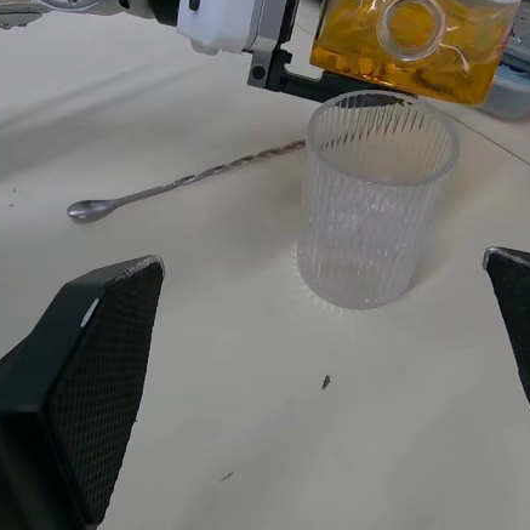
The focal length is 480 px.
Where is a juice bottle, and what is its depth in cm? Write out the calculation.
Position in the image: (419, 33)
Endpoints: (325, 7), (503, 53)
Size in pixels = √((503 - 325)² + (53 - 7)²) = 184 px
True size ≈ 8.1 cm
Distance = focal length · true size / size in pixels = 480 · 8.1 / 184 = 21.1 cm
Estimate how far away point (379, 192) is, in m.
0.195
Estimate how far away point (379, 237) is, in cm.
21.6
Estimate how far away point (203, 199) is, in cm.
30.9
